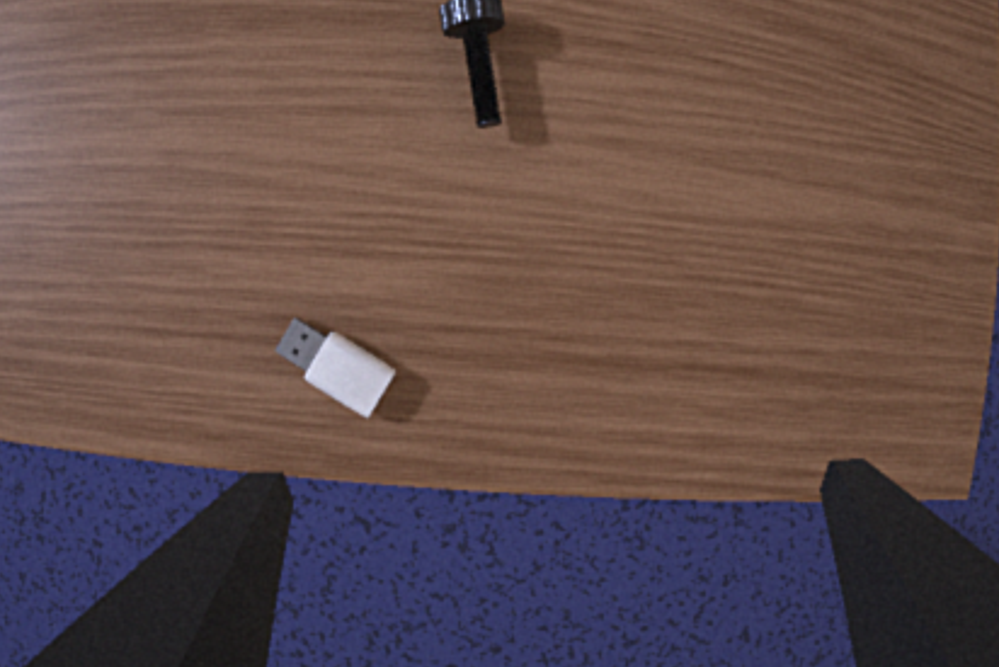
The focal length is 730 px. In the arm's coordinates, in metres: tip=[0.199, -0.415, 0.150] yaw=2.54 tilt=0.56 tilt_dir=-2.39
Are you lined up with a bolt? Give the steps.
Bolt: pixel (474, 27)
Spot straight below the gripper: (495, 359)
Gap right in the image ≈ -0.005 m
Gap up in the image ≈ 0.100 m
Image right, in the arm's axes = (cos(yaw), sin(yaw)) = (cos(2.54), sin(2.54)) = (-0.824, 0.566)
Image up, in the arm's axes = (-sin(yaw), cos(yaw)) = (-0.566, -0.824)
Move = gap right × image right + gap up × image up = -0.005 × (-0.824, 0.566) + 0.100 × (-0.566, -0.824) = (-0.052, -0.085) m
New position = tip + move = (0.199, -0.415) + (-0.052, -0.085) = (0.147, -0.500) m
Distance to move = √((-0.052)² + (-0.085)²) = 0.100 m
Lined up (within 0.02 m)? 0.100 ≥ 0.02, so no
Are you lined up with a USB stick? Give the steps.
USB stick: pixel (335, 365)
Spot straight below the gripper: (495, 359)
Gap right in the image ≈ -0.048 m
Gap up in the image ≈ 0.001 m
Image right, in the arm's axes = (cos(yaw), sin(yaw)) = (cos(2.54), sin(2.54)) = (-0.824, 0.566)
Image up, in the arm's axes = (-sin(yaw), cos(yaw)) = (-0.566, -0.824)
Move = gap right × image right + gap up × image up = -0.048 × (-0.824, 0.566) + 0.001 × (-0.566, -0.824) = (0.039, -0.028) m
New position = tip + move = (0.199, -0.415) + (0.039, -0.028) = (0.238, -0.443) m
Distance to move = √(0.039² + (-0.028)²) = 0.048 m
Lined up (within 0.02 m)? 0.048 ≥ 0.02, so no
